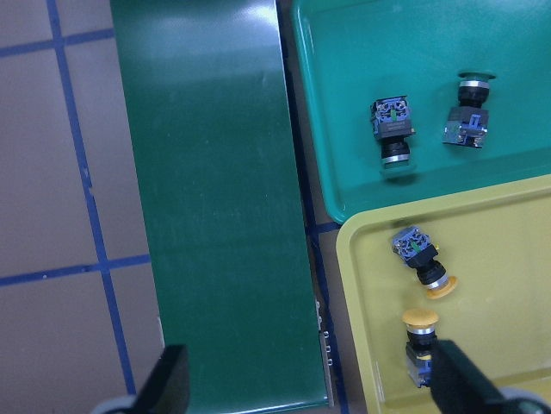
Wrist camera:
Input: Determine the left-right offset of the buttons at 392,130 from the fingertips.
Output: Looks like 10.6 cm right.
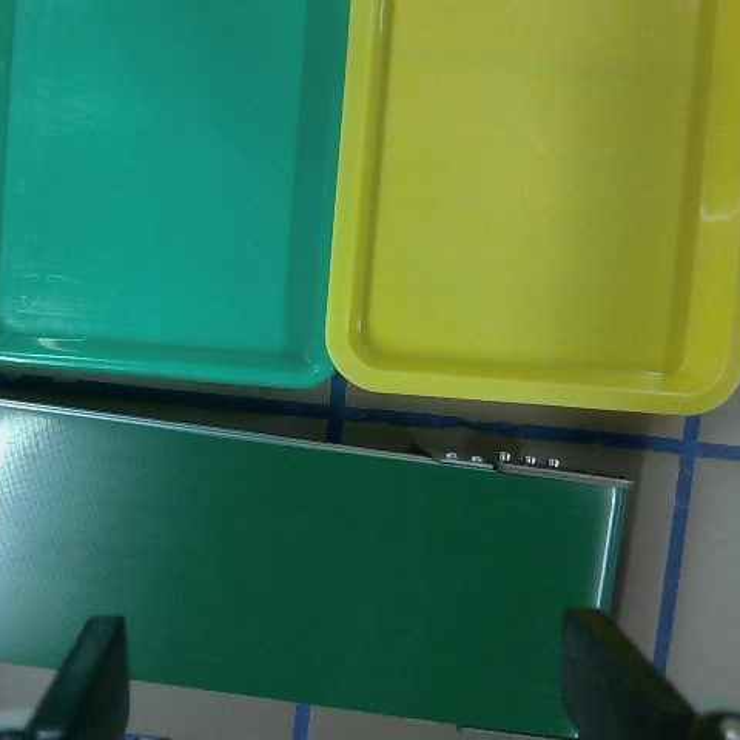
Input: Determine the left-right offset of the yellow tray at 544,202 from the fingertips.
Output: Looks like 15.8 cm right.
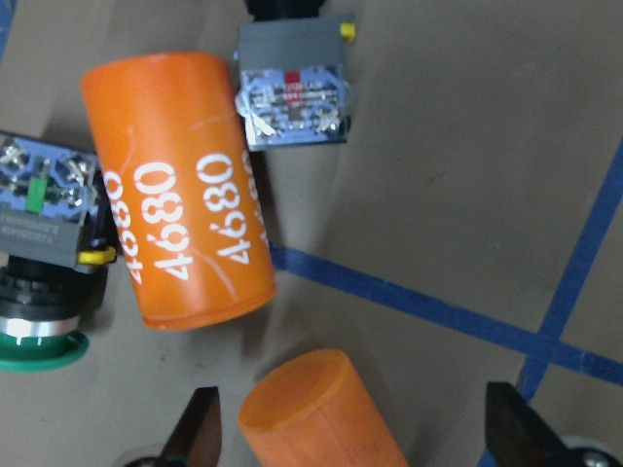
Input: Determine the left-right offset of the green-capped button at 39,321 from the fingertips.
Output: Looks like 9.9 cm left.
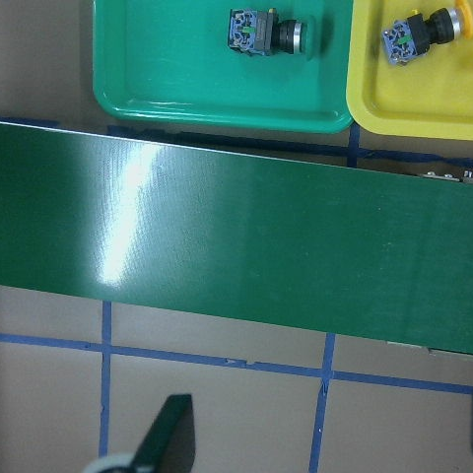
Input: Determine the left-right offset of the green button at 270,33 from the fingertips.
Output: Looks like 3.6 cm left.
